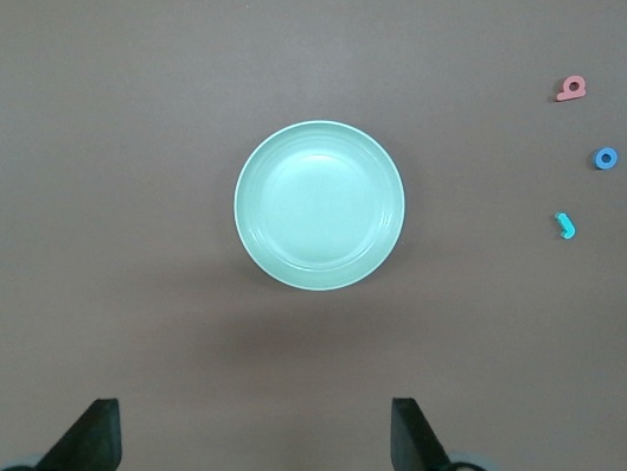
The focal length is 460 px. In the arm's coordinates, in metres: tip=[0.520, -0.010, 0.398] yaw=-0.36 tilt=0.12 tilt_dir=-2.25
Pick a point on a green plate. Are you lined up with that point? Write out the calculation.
Green plate: at (320, 208)
Going straight down, the gripper lands at: (289, 219)
Error right in the image ≈ 0.038 m
Error up in the image ≈ 0.013 m
Image right, in the arm's axes = (cos(yaw), sin(yaw)) = (cos(-0.36), sin(-0.36)) = (0.936, -0.352)
Image up, in the arm's axes = (-sin(yaw), cos(yaw)) = (0.352, 0.936)
Move = error right × image right + error up × image up = 0.038 × (0.936, -0.352) + 0.013 × (0.352, 0.936) = (0.040, -0.001) m
Goal = tip + move = (0.520, -0.010) + (0.040, -0.001) = (0.560, -0.011) m
Length of the move = √(0.040² + (-0.001)²) = 0.040 m
Lined up (within 0.02 m)? 0.040 ≥ 0.02, so no
